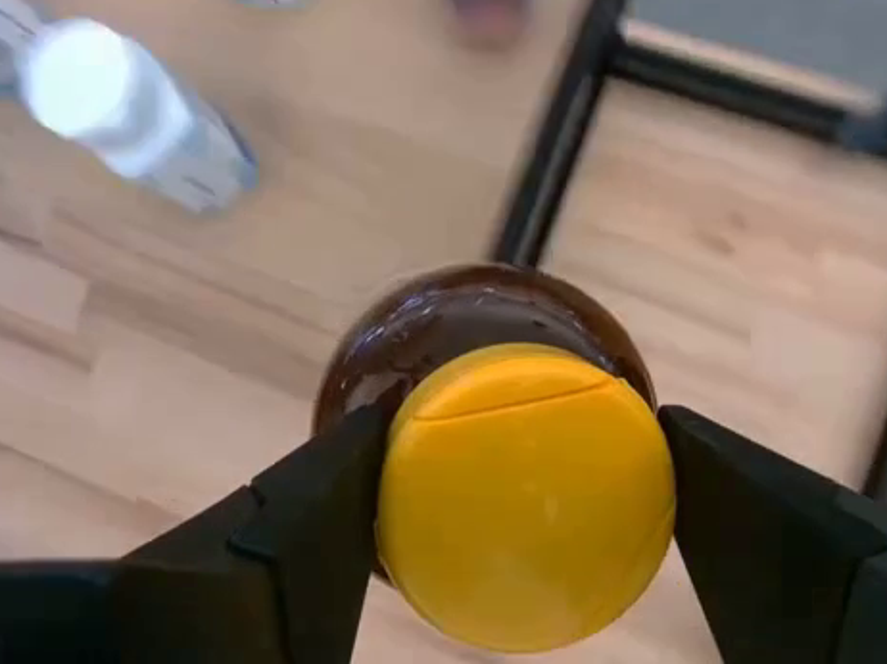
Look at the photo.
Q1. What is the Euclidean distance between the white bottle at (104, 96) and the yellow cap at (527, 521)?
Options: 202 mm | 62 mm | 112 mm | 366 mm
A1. 202 mm

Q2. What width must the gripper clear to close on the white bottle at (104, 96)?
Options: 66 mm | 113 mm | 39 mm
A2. 39 mm

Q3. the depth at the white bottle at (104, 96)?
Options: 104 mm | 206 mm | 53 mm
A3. 206 mm

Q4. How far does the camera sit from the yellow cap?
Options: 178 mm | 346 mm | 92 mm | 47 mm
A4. 92 mm

